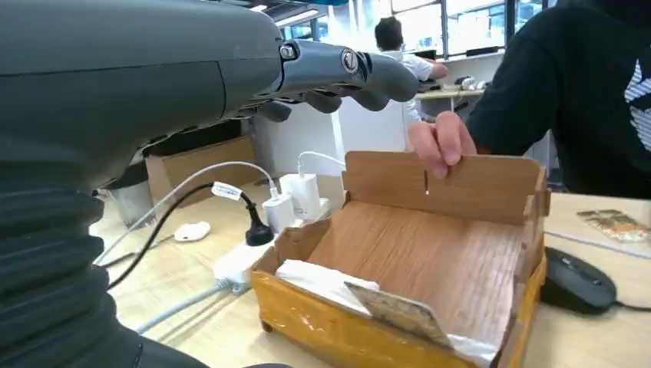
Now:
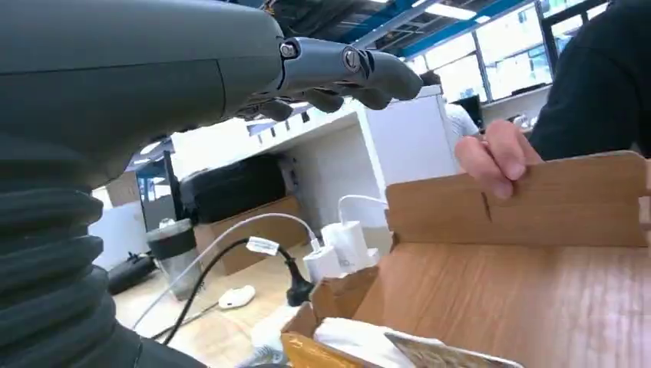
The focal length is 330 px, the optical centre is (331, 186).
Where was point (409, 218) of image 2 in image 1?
[362, 182]
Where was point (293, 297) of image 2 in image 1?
[252, 238]
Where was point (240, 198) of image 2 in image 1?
[195, 134]
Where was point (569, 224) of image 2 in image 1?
[482, 204]
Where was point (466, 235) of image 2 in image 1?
[406, 202]
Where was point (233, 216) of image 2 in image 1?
[186, 152]
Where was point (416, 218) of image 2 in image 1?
[368, 183]
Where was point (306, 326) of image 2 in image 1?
[271, 266]
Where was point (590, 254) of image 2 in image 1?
[491, 228]
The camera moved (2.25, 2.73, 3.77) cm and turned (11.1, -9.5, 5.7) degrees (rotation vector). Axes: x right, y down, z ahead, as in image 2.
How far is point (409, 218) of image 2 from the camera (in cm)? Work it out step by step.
Match in image 1: (362, 182)
Lens distortion: small
Corrected for the turn = (362, 182) rotated by (-11.1, 9.5, -5.7) degrees = (422, 241)
Shift in y = 241 - 218 = 23 px
Pixels from centre = 241 - 186 = 55 px
Depth = (focal length * move down - pixels from centre * move ahead) / shift = (330 * 2.73 - 55 * 3.77) / 23 = (900.9 - 207.35) / 23 = 693.55 / 23 = 30.2 cm
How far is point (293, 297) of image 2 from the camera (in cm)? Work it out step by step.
Match in image 1: (252, 238)
Lens distortion: small
Corrected for the turn = (252, 238) rotated by (-11.1, 9.5, -5.7) degrees = (314, 310)
Shift in x = 314 - 293 = 21 px
Pixels from centre = 314 - 331 = -17 px
Depth = (focal length * move right - pixels from centre * move ahead) / shift = (330 * 2.25 - (-17) * 3.77) / 21 = (742.5 - (-64.09)) / 21 = 806.59 / 21 = 38.4 cm
